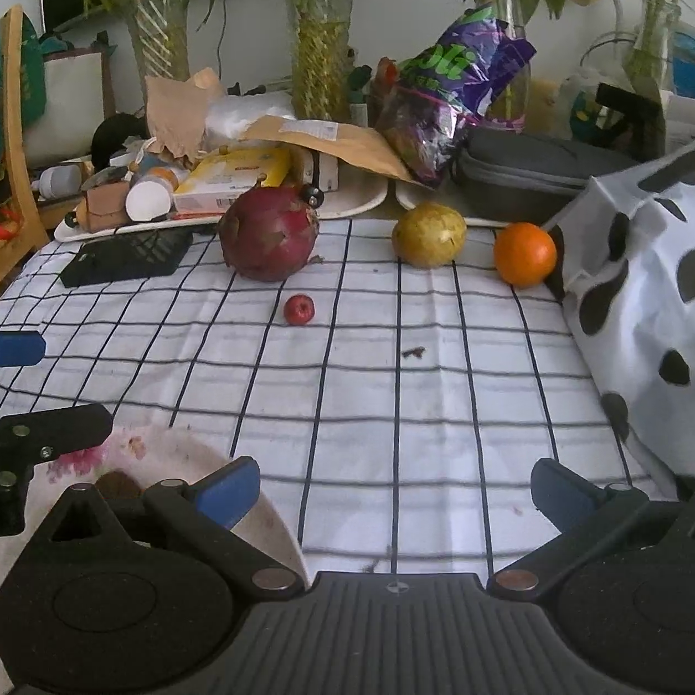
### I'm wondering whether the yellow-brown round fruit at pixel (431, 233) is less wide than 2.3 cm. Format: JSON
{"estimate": false}

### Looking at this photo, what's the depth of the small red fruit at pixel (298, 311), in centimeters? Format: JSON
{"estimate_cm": 28.0}

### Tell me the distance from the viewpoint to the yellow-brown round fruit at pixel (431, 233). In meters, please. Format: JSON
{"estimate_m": 0.304}

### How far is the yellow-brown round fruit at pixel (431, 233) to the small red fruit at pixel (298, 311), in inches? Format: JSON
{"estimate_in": 4.5}

